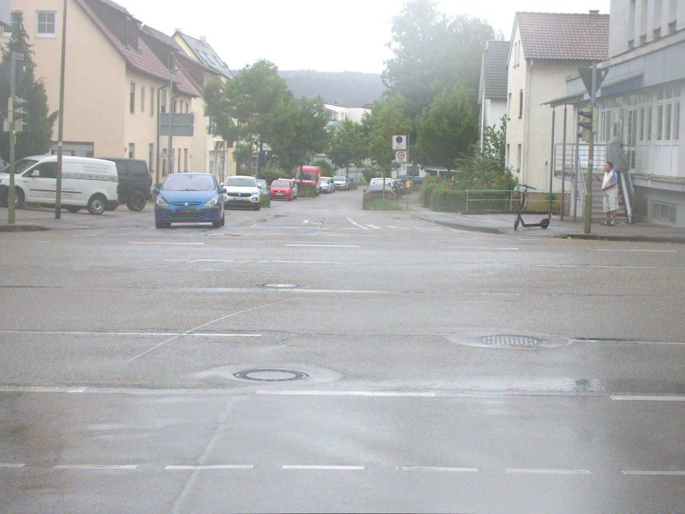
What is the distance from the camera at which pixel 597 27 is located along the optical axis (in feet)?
251

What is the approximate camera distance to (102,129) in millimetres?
65895

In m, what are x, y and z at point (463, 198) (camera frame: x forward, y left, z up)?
(75.53, -6.23, 3.00)

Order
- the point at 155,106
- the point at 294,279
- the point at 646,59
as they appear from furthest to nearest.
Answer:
the point at 155,106
the point at 646,59
the point at 294,279

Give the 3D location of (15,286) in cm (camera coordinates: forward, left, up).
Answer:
(2081, 464, -42)

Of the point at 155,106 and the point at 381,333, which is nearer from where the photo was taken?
the point at 381,333

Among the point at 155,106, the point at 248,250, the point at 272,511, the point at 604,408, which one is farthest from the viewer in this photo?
the point at 155,106

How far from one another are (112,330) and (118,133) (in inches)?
1990

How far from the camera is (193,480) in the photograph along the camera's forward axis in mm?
8801

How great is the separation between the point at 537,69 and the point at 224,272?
53.6m

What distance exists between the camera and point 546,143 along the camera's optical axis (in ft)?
243

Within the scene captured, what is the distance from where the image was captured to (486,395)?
493 inches

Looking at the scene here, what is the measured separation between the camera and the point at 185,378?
43.8 ft

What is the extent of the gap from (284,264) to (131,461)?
1513 cm

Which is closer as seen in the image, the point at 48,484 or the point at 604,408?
the point at 48,484

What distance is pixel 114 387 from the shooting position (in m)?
12.8

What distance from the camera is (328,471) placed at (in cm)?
930

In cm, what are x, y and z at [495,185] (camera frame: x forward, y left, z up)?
(7553, -787, 367)

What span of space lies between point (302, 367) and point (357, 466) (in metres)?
4.76

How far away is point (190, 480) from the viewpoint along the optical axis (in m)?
8.79

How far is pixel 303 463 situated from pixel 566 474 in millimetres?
1657

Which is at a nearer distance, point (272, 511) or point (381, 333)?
point (272, 511)

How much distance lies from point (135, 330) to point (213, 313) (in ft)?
6.18
